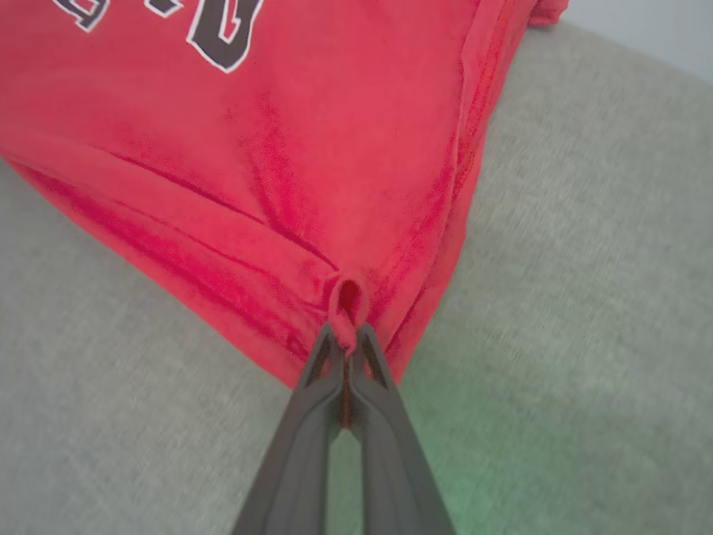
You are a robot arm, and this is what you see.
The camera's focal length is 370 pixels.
Does pixel 154,139 lie beyond 200 mm of the camera? Answer yes or no.
Answer: no
the depth at the garment near 282,185? Roughly is fine.
Answer: roughly 154 mm
distance from camera to pixel 540,165? Roughly is fine.
Answer: roughly 172 mm
Is pixel 112,343 further away from the camera than pixel 81,101? Answer yes or no.
Answer: no
Where along the depth axis is pixel 461,250, counting from the camera? Roughly is fine.
Answer: roughly 154 mm
In this picture, how far from the camera is pixel 121,345? Roughly is fine.
Answer: roughly 142 mm
distance camera pixel 519,388
Roughly is fine.
Answer: roughly 138 mm
how far is it the garment near 282,185 to pixel 519,388
Roughly is fine.
Answer: roughly 122 mm
